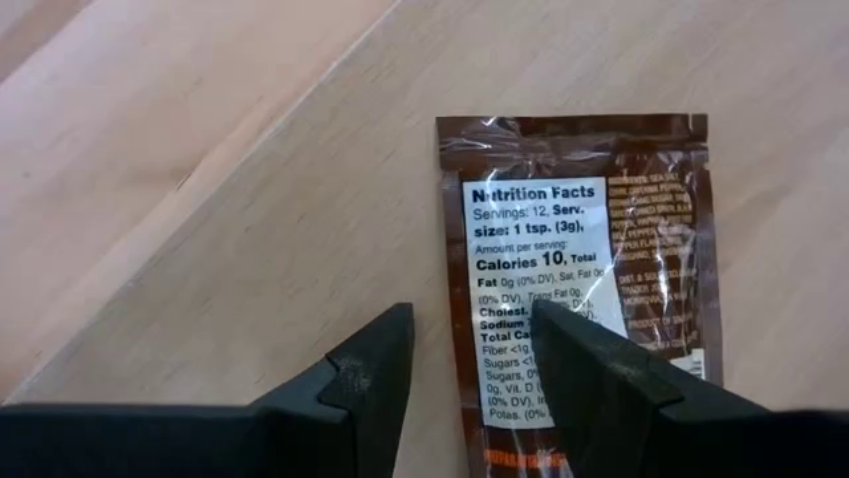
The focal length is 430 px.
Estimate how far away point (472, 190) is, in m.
0.103
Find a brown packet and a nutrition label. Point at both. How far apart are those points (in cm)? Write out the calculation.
Brown packet: pixel (579, 199), depth: about 10.7 cm
Nutrition label: pixel (537, 227), depth: about 10.5 cm
Offset across the image: about 1.3 cm
Depth offset = 10.7 - 10.5 = 0.2 cm
Straight-line distance = sqrt(offset across the image^2 + depth offset^2) = sqrt(1.3^2 + 0.2^2) = 1.3 cm
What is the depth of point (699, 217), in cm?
11.4
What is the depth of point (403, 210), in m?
0.104
